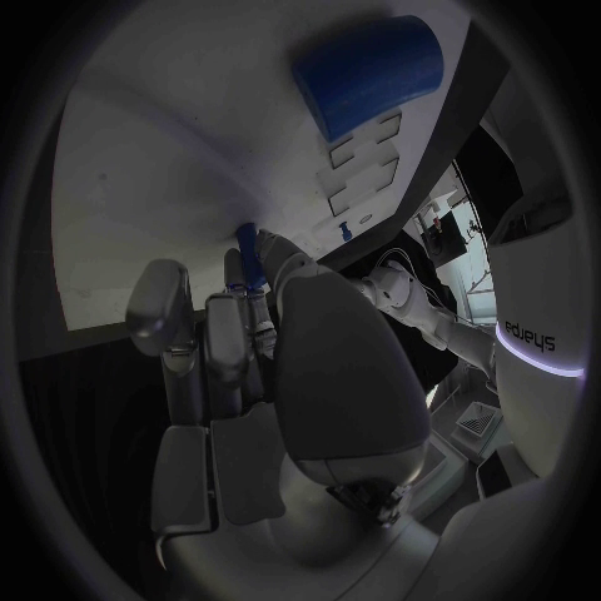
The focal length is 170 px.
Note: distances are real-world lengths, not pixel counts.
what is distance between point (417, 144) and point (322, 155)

11.7 cm

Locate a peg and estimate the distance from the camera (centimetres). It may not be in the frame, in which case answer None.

(249, 248), 11.9 cm

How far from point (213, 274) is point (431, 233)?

200.6 cm

